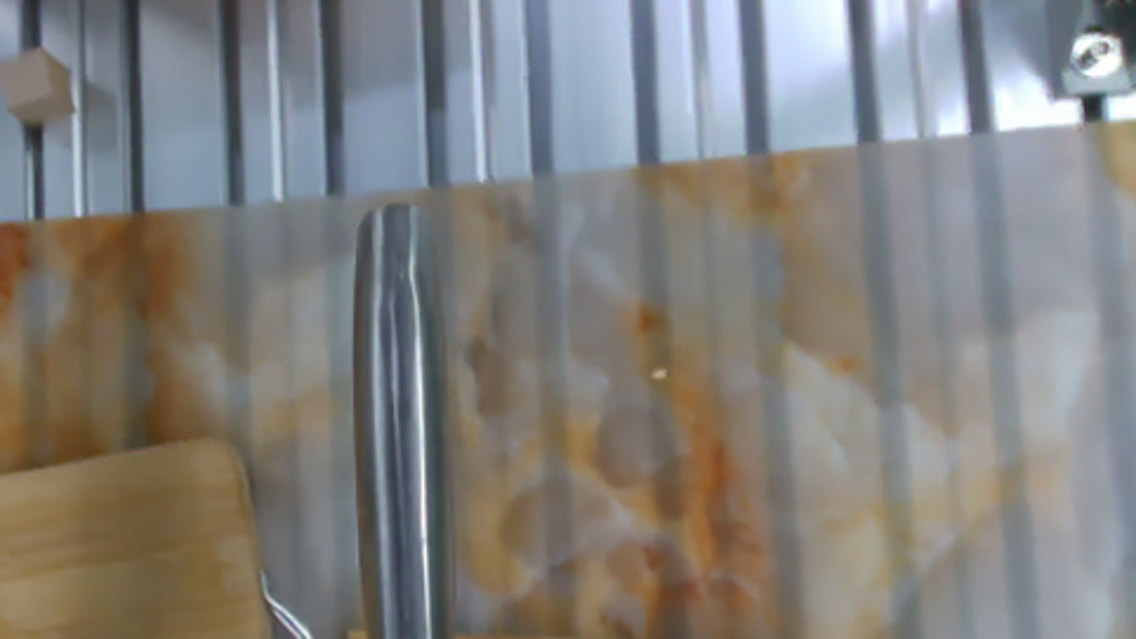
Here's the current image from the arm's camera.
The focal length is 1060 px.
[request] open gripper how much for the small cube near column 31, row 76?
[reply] 1.0 inches.
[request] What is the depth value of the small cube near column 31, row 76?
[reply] 16.0 inches.
